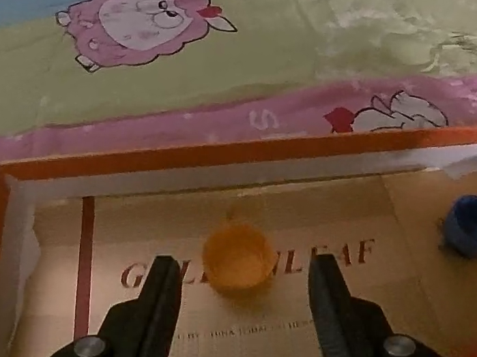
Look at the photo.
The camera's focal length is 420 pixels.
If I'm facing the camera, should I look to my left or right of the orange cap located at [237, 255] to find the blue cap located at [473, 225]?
left
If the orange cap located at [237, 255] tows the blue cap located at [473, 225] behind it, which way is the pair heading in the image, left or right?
left
